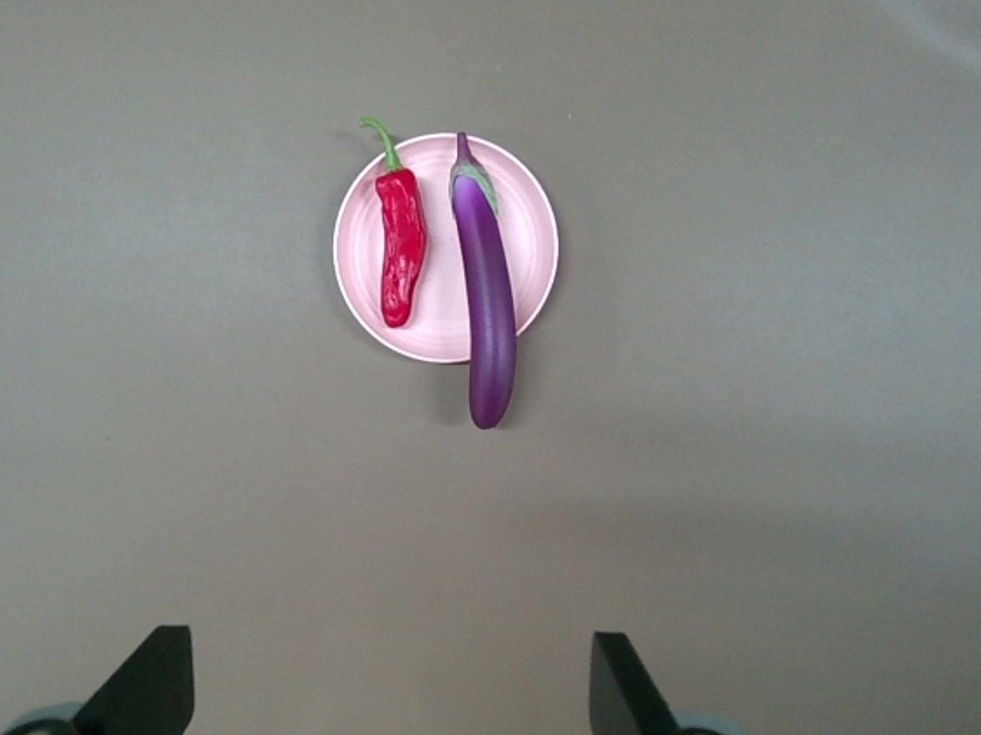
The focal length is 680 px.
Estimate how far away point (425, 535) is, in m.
0.653
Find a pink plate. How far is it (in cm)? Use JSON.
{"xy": [435, 334], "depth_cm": 62.3}
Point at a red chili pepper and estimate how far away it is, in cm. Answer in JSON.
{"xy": [404, 217], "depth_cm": 57.5}
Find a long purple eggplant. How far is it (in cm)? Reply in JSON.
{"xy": [470, 182], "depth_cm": 55.3}
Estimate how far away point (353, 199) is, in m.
0.595
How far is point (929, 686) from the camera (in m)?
0.657
